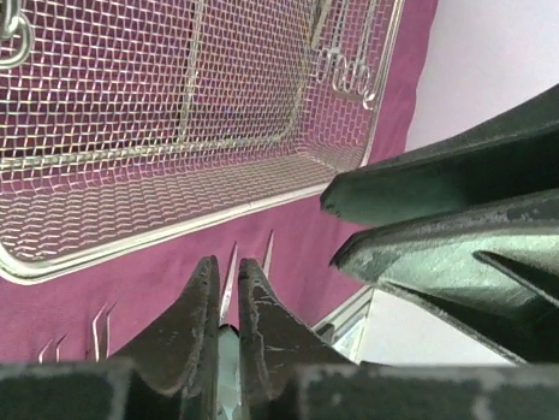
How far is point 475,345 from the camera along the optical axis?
0.864m

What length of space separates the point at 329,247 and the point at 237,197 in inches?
14.28

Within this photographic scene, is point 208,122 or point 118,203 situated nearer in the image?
point 118,203

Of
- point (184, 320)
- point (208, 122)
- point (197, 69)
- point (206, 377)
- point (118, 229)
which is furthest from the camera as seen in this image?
point (208, 122)

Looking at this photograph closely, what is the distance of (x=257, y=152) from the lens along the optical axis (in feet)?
1.305

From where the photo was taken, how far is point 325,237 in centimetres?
60.7

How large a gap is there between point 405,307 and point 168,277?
64.4 cm

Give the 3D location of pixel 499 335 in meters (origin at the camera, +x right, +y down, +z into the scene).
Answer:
(0.066, 0.038, 0.163)

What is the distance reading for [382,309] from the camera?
925 mm

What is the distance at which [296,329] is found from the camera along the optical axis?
0.304ft

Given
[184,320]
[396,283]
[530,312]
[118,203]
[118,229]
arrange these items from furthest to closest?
1. [118,203]
2. [118,229]
3. [530,312]
4. [396,283]
5. [184,320]

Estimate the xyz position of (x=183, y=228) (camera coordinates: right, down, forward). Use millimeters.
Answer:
(-42, 8, 222)

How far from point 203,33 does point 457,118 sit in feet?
1.987

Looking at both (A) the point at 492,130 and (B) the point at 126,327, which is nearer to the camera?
(A) the point at 492,130

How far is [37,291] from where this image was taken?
9.59 inches

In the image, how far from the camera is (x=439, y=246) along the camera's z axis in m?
0.137

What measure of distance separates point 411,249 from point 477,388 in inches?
4.14

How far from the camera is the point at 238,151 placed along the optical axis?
1.224 feet

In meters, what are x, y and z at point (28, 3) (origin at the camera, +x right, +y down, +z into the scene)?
(-0.100, -0.082, 0.196)

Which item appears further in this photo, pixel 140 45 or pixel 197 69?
pixel 197 69

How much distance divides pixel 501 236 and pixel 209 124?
0.229 m

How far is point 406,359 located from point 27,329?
2.545 ft

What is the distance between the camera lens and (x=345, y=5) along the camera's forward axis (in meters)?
0.429
